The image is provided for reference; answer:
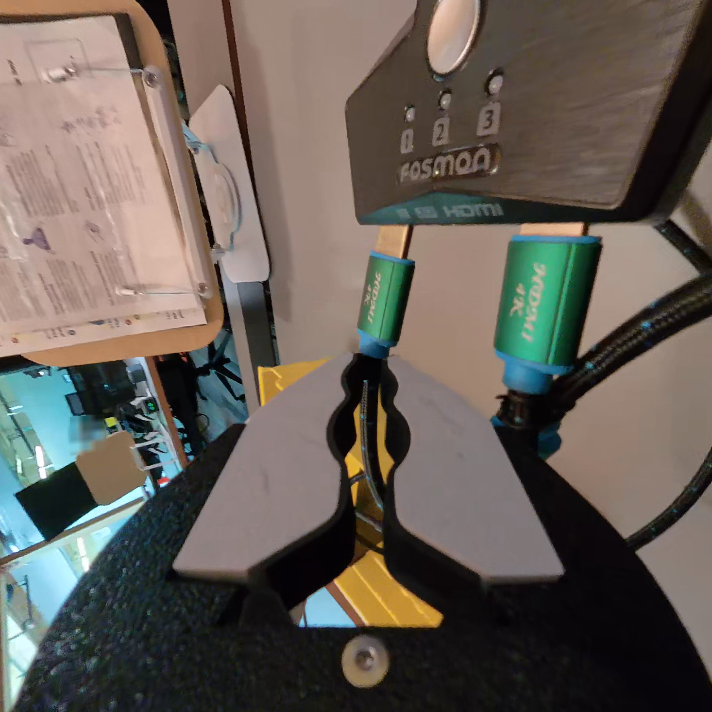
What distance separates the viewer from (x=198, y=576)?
0.197ft

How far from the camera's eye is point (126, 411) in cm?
210.8

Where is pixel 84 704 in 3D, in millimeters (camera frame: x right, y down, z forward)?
(-33, 43, 45)

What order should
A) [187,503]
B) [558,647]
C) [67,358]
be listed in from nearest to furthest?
[558,647]
[187,503]
[67,358]

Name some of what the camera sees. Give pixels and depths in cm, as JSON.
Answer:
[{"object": "paper sign board", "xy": [28, 168], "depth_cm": 41.1}, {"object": "black HDMI switch", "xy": [559, 92], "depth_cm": 7.1}]

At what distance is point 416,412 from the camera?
9.6 cm

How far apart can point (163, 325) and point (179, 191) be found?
150 mm

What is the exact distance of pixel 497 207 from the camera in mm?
86

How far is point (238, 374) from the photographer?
2981 millimetres

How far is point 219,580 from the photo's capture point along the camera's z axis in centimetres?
5.9

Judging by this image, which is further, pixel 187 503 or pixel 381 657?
pixel 187 503

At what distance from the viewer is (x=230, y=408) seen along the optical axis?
3.50 metres

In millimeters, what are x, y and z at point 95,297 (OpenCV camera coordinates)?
(-291, -61, 456)

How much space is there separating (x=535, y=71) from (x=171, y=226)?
439 millimetres

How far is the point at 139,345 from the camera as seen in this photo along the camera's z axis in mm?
483

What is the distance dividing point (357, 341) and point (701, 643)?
0.36m

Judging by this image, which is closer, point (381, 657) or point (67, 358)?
point (381, 657)
